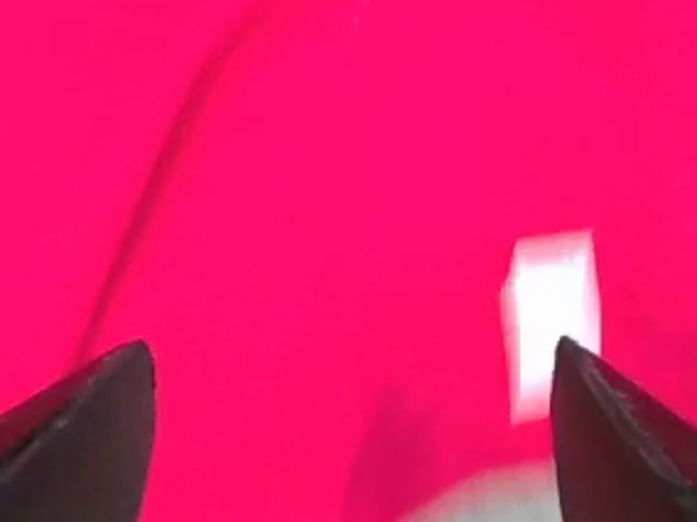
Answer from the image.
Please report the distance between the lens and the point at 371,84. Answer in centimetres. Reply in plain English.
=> The z-distance from the camera to the point at 371,84 is 27 centimetres.
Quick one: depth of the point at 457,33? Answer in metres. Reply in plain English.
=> The camera is separated from the point at 457,33 by 0.27 metres.
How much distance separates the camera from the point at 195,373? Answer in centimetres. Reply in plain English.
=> Along the camera's viewing axis, the point at 195,373 is 28 centimetres out.
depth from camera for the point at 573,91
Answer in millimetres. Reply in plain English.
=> The point at 573,91 appears at a camera distance of 275 millimetres.
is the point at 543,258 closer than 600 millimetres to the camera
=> Yes
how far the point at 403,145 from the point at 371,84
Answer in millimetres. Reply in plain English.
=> The point at 371,84 lies at a distance from the point at 403,145 of about 19 millimetres.
